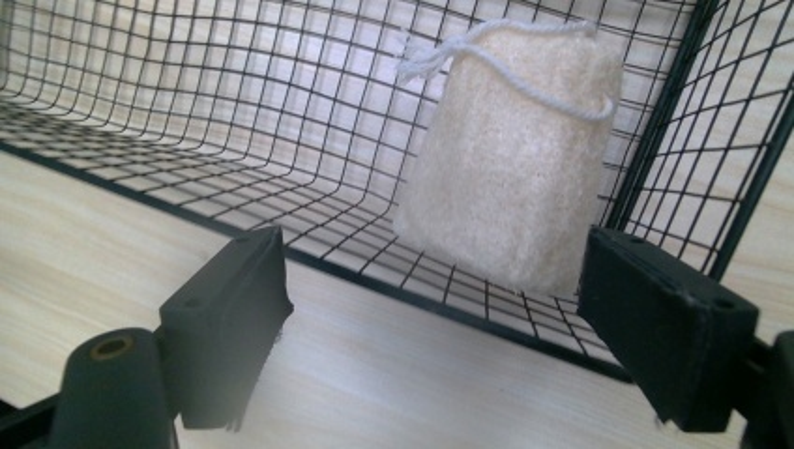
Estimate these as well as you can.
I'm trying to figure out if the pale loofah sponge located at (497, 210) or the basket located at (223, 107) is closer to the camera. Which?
Looks like the pale loofah sponge.
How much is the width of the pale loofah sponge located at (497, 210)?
I'd say 5.2 centimeters.
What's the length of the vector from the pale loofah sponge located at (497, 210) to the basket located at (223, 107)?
About 16.2 centimeters, straight-line.
